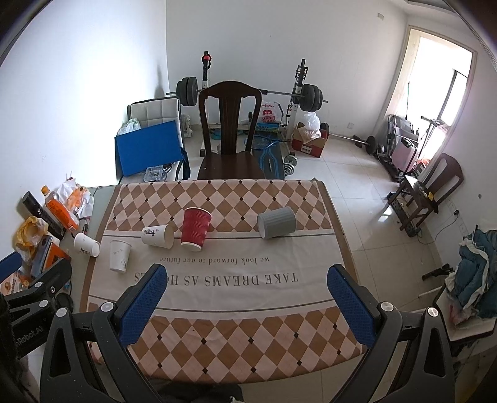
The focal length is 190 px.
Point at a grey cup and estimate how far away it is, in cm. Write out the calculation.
Pixel: (276, 223)
Opposite edges: (273, 210), (280, 235)
Size in pixels = sqrt((280 - 273)**2 + (235 - 210)**2) = 26 px
Real size ~ 8.0 cm
Distance = focal length * real size / size in pixels = 190 * 8.0 / 26 = 58.5 cm
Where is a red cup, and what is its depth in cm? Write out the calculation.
Pixel: (195, 221)
Opposite edges: (182, 227), (207, 231)
Size in pixels = sqrt((207 - 182)**2 + (231 - 227)**2) = 25 px
Real size ~ 7.4 cm
Distance = focal length * real size / size in pixels = 190 * 7.4 / 25 = 56.2 cm
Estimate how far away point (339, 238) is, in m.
0.622
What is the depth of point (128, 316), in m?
0.064
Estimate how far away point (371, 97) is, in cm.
197.5
